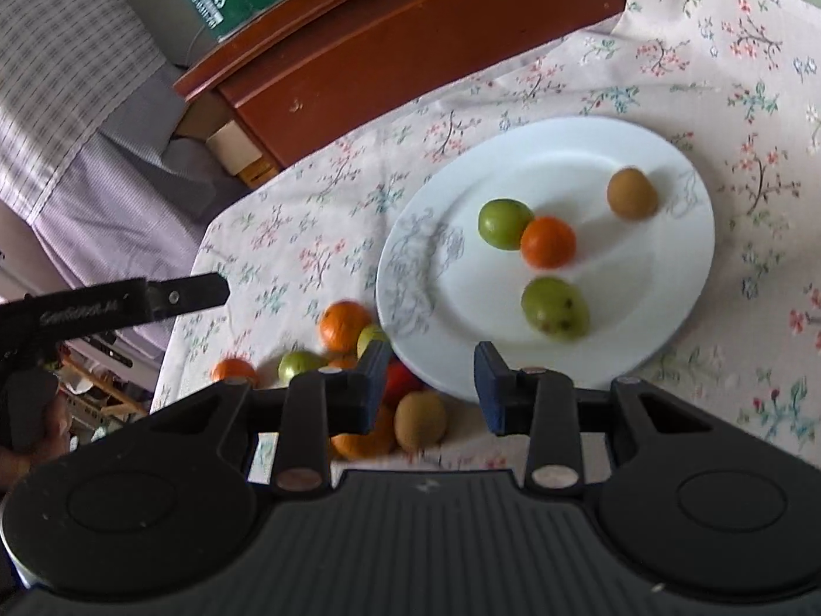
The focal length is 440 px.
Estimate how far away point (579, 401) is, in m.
0.09
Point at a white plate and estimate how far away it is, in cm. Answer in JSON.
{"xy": [449, 292], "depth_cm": 25.7}
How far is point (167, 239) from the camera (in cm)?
57.4
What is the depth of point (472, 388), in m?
0.20
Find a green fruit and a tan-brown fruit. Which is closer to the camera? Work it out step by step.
Green fruit: at (554, 305), depth ≈ 19.3 cm
Tan-brown fruit: at (631, 197), depth ≈ 21.4 cm
Depths: 19.3 < 21.4
Answer: green fruit
